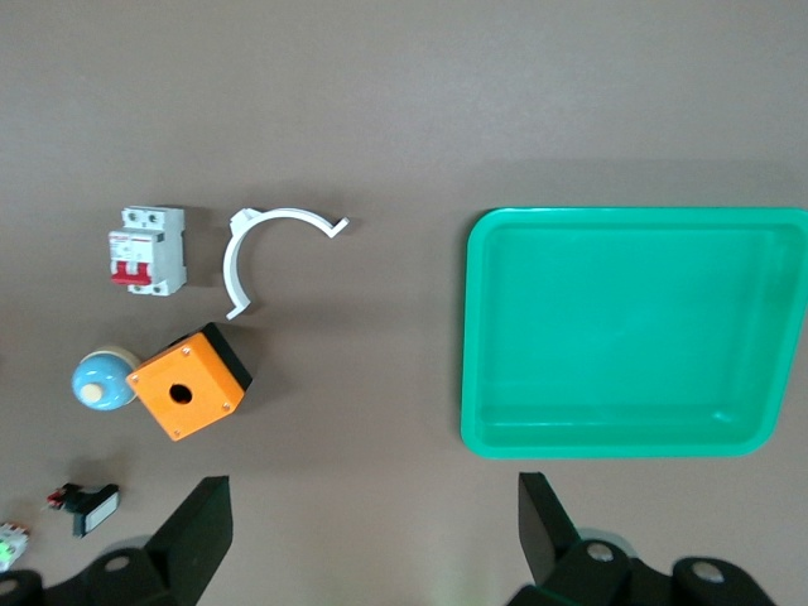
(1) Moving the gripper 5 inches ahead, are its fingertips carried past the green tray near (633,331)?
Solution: nope
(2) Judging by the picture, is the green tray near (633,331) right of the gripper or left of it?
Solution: right
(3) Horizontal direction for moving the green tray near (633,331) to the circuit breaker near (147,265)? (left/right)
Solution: left
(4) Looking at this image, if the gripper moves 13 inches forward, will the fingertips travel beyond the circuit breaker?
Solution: yep
